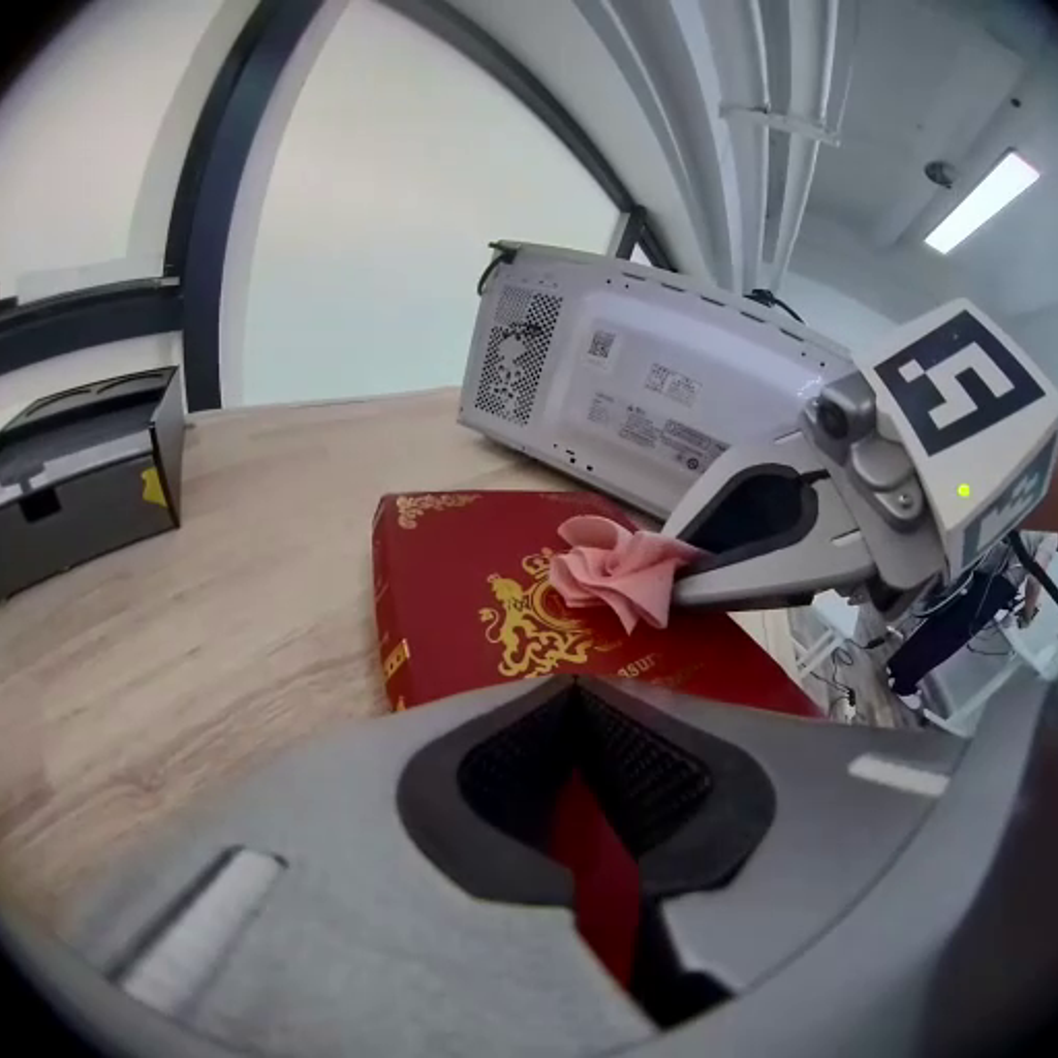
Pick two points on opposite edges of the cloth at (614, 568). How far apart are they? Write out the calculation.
Physical size ≈ 5.6 cm
Endpoints: (568, 547), (671, 595)
Apparent size = √((671 − 568)² + (595 − 547)²) = 114 px
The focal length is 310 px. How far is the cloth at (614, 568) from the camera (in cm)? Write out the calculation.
Depth = focal length × physical size ÷ apparent size = 310 × 5.6 ÷ 114 = 15.2 cm
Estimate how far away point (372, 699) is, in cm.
12.0
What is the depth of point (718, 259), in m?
1.941
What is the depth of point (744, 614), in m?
0.279
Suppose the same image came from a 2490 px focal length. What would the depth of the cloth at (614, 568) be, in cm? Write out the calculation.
Depth = focal length × physical size ÷ apparent size = 2490 × 5.6 ÷ 114 = 122.3 cm
